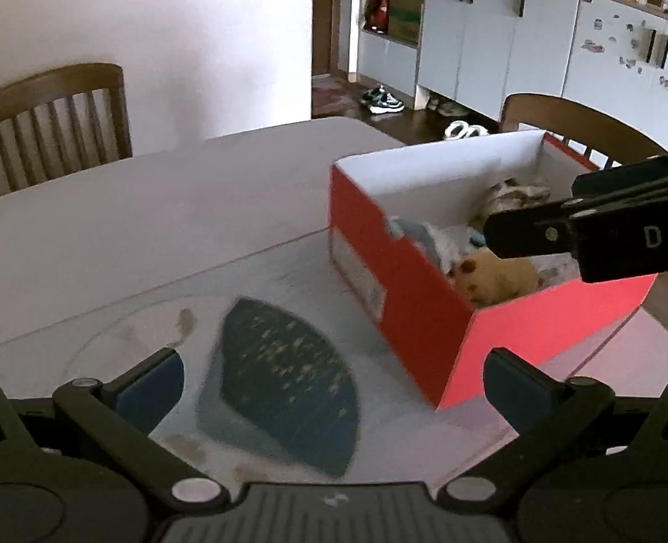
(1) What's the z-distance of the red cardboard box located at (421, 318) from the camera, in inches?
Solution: about 13.0 in
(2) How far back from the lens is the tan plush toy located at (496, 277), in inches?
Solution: about 14.3 in
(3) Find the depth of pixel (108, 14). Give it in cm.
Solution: about 97.7 cm
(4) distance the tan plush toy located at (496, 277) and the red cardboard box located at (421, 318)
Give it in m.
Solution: about 0.082 m
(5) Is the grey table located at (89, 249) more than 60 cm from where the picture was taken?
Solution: no
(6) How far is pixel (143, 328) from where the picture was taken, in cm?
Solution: about 39.5 cm
